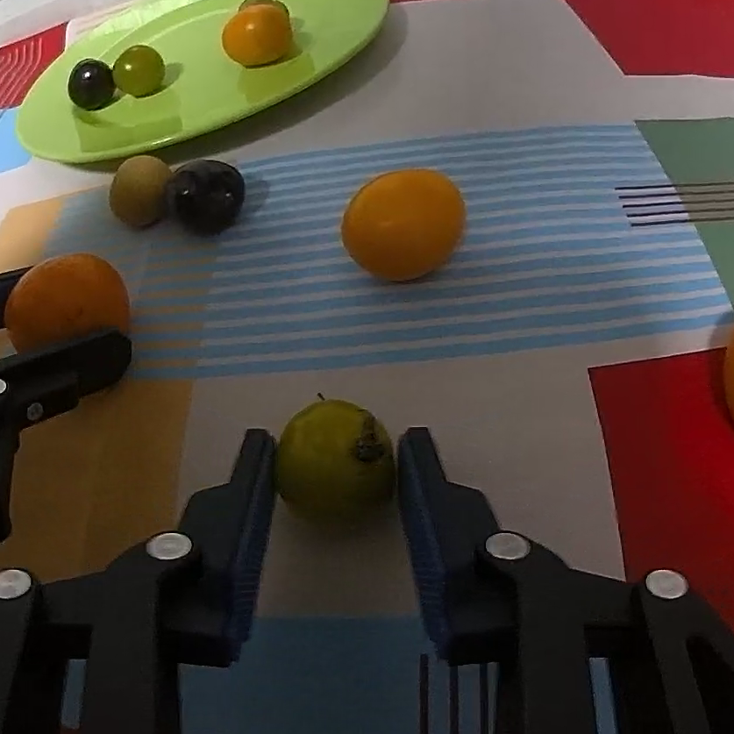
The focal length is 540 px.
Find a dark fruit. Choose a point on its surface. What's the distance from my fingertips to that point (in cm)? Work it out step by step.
Where the fingertips would meet: at (340, 447), depth ≈ 12.9 cm
Dark fruit: at (203, 192), depth ≈ 17.6 cm
Forward = object depth - fingertip depth = 17.6 - 12.9 = 4.7 cm
Right of the fingertips ≈ -4.6 cm
Down from the fingertips ≈ -7.2 cm
Straight-line distance = √(forward² + right² + down²) = √(4.7² + (-4.6)² + (-7.2)²) = 9.8 cm
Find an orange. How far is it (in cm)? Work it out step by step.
Location: (403, 224)
Opposite edges: (341, 225), (464, 225)
Size in the image = 464 - 341 = 123 px
Real size ≈ 3.4 cm
Distance = focal length × real size / size in the image = 540 × 3.4 / 123 = 14.9 cm
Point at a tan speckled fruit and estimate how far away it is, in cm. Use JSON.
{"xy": [140, 180], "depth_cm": 18.5}
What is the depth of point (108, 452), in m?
0.14
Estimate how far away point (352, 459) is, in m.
0.11
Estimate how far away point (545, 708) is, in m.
0.04
